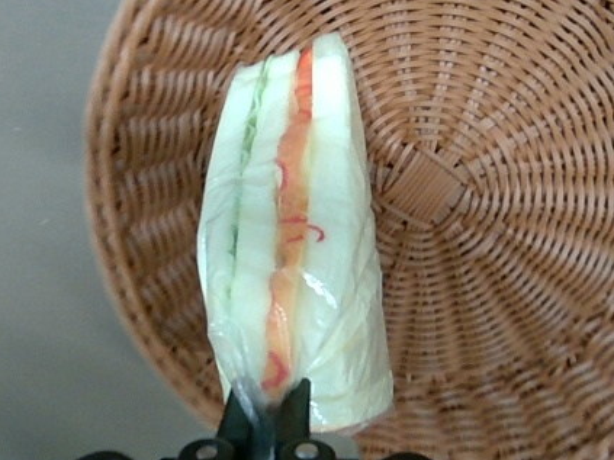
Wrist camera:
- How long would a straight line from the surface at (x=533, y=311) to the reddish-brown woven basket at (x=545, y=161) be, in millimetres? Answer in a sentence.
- Going straight from the surface at (x=533, y=311) to the reddish-brown woven basket at (x=545, y=161) covers 75 millimetres.
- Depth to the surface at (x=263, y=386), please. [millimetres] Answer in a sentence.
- The image puts the surface at (x=263, y=386) at a depth of 145 millimetres.
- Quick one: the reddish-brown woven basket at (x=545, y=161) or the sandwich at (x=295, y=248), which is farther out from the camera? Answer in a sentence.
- Comparing the reddish-brown woven basket at (x=545, y=161) and the sandwich at (x=295, y=248), the more distant object is the reddish-brown woven basket.
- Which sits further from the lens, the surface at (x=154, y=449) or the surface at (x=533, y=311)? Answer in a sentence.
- Measured from the camera, the farther of the surface at (x=533, y=311) and the surface at (x=154, y=449) is the surface at (x=154, y=449).
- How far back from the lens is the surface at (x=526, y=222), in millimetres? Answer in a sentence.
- Seen from the camera, the surface at (x=526, y=222) lies at a depth of 263 millimetres.
